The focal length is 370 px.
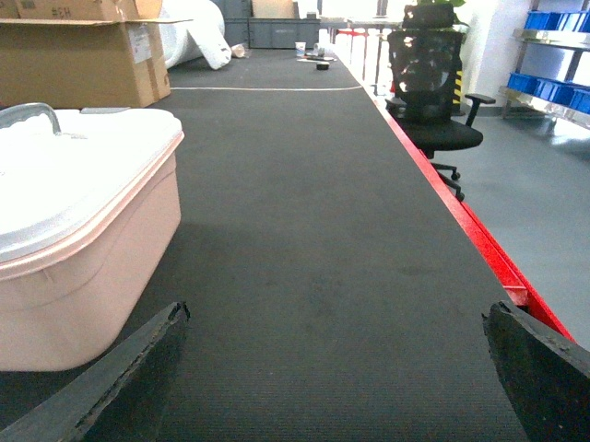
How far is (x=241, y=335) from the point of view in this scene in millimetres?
375

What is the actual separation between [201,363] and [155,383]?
11.16 inches

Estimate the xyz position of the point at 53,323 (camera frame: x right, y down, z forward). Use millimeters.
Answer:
(-191, 73, 282)

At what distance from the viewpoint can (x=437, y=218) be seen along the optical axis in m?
0.58

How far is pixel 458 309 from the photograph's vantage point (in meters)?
0.41

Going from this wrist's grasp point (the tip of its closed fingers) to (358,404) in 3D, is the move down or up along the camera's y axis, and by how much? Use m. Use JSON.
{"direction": "down", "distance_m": 0.128}

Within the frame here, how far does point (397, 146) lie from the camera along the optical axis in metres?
0.89

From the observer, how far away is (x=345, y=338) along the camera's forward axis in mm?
373

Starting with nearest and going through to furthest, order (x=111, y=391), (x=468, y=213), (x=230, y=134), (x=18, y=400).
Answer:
(x=111, y=391) → (x=18, y=400) → (x=468, y=213) → (x=230, y=134)

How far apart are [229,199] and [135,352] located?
572 mm

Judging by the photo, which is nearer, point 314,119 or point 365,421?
point 365,421

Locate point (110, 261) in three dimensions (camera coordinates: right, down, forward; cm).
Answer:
(-16.7, 2.9, 32.2)

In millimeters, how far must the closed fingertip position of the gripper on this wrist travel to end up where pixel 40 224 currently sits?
236

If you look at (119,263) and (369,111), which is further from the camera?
(369,111)

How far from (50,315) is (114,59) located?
1053 mm

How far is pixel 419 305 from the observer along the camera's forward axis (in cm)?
41.3

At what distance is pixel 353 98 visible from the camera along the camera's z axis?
1.35 m

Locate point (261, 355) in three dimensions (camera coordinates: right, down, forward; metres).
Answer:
(-0.038, 0.123, 0.355)

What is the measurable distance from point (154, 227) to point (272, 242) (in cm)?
16.1

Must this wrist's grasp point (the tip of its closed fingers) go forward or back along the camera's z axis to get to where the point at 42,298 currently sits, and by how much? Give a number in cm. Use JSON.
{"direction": "forward", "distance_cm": 16.3}

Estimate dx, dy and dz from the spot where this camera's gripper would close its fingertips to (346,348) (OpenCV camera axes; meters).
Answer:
(0.036, 0.095, 0.261)

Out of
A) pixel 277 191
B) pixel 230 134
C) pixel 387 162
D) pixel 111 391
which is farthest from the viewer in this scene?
pixel 230 134

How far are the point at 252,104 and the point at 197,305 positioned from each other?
38.70 inches

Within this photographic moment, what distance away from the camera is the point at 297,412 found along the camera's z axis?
1.017 feet

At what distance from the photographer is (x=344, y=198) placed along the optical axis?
0.65 metres

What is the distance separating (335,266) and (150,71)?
1081 mm

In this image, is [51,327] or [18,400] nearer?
[51,327]
